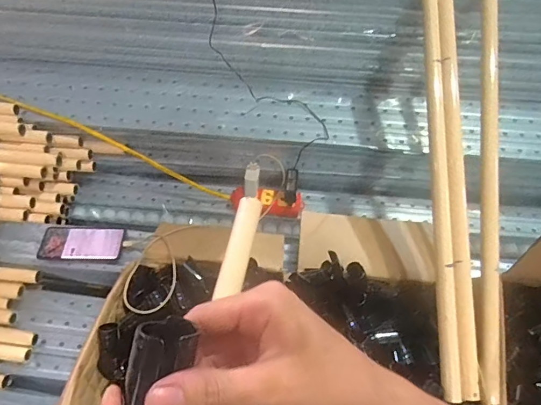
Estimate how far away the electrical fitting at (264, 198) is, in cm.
99.5
